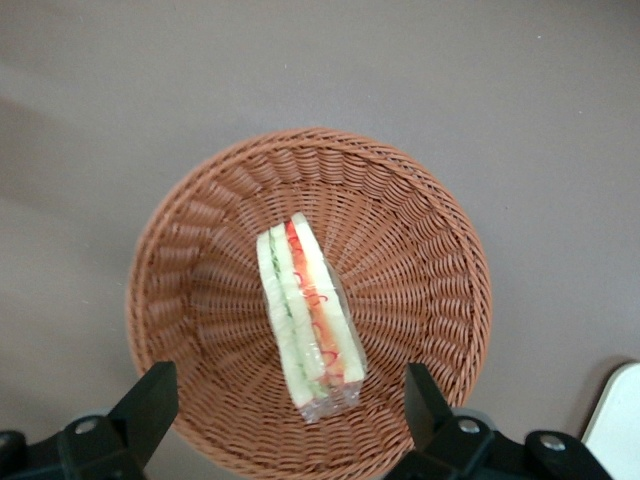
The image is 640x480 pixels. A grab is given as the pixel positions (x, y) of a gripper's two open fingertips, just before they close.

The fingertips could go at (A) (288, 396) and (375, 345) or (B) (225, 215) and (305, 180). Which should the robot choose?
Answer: A

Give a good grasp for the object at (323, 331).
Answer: [[260, 372], [377, 319]]

